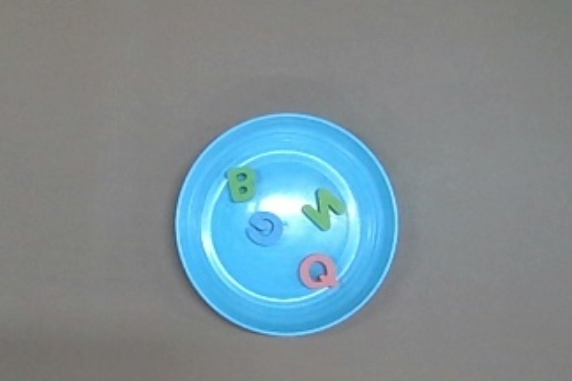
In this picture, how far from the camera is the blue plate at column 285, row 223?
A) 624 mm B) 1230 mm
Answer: A) 624 mm
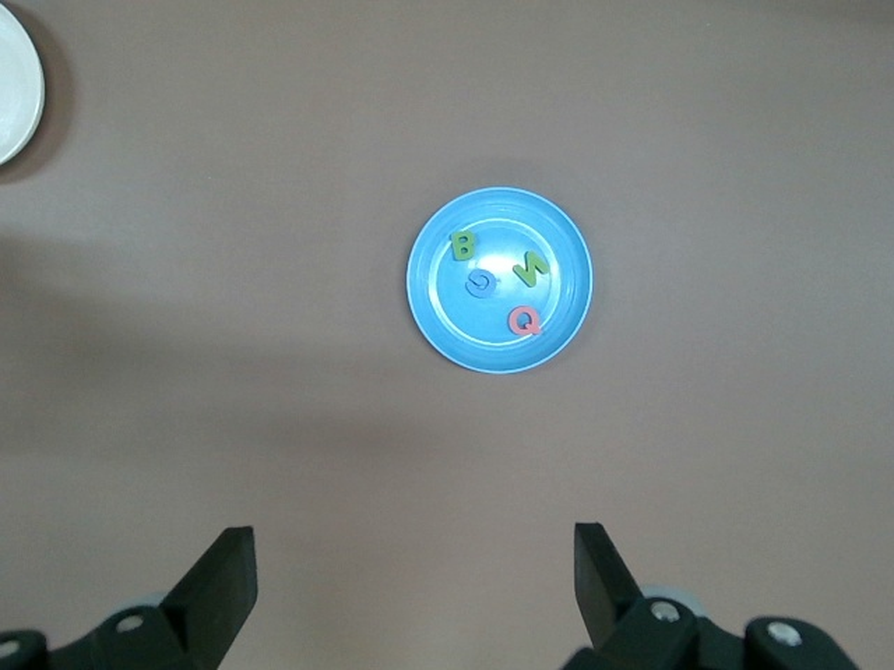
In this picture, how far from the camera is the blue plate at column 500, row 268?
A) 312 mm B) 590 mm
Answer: B) 590 mm
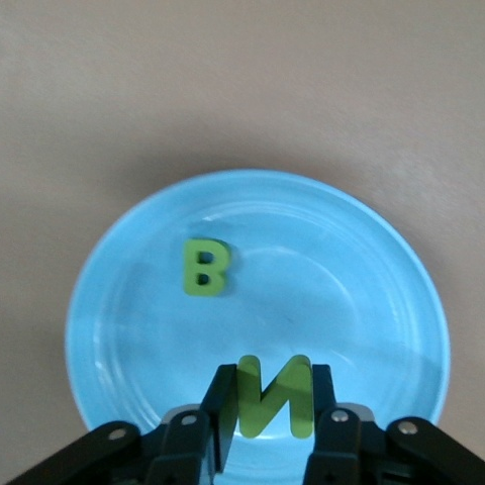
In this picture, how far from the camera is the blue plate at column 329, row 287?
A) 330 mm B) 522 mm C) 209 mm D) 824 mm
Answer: C) 209 mm
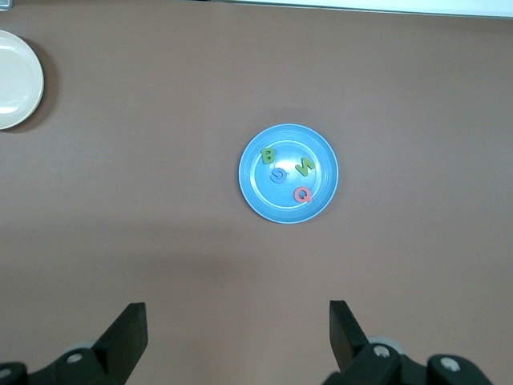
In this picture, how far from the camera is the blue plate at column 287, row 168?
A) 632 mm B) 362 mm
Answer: A) 632 mm
